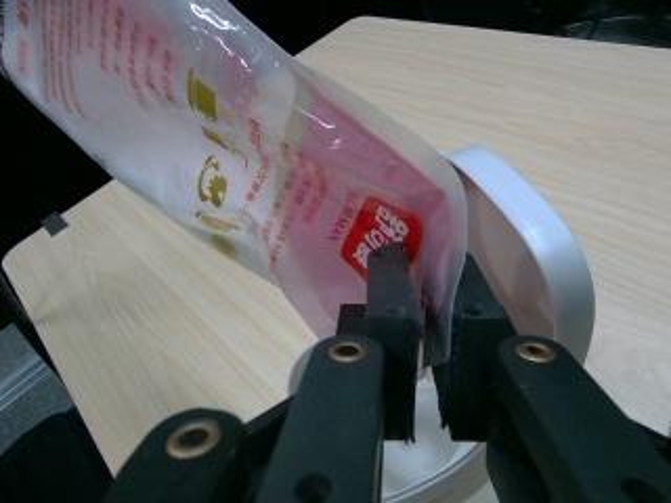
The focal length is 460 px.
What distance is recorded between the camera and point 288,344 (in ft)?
1.101

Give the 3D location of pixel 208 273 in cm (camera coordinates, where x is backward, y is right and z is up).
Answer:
(-41.5, -11.1, -1.9)

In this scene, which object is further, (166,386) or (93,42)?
(166,386)

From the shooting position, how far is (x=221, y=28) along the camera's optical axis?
0.326ft

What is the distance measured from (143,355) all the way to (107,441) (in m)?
0.067

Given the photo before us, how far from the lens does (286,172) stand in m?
0.116

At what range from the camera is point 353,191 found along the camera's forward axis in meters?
0.106

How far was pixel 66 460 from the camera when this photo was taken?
415 millimetres

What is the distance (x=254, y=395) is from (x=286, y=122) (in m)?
0.250

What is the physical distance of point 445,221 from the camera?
9.1 centimetres

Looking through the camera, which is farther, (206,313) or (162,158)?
(206,313)

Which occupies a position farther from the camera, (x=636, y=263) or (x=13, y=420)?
(x=13, y=420)

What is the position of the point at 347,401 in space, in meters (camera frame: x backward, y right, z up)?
(-0.060, 0.002, -0.020)

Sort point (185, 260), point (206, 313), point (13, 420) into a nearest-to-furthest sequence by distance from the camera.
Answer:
1. point (206, 313)
2. point (185, 260)
3. point (13, 420)

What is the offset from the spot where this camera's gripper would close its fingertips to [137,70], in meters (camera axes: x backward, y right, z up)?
(-0.009, -0.069, 0.053)

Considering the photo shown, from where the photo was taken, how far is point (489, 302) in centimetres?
8.0

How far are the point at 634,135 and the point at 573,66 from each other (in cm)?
13.3

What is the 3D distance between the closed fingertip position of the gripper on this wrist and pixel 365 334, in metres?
0.037

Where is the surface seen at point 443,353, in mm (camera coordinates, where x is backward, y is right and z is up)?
(-84, 20, -19)

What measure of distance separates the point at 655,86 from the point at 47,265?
2.077 ft

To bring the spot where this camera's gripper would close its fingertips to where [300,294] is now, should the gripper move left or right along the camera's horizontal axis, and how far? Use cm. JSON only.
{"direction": "left", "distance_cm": 2.9}

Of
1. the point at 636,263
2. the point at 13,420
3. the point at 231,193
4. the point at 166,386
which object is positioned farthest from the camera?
the point at 13,420

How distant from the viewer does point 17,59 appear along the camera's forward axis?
0.154 m

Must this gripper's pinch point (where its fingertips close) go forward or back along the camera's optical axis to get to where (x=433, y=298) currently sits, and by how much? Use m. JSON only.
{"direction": "back", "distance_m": 0.020}

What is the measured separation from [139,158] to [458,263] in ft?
0.349

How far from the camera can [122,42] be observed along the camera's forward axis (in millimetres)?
117

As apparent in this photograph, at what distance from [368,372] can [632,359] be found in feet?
0.827
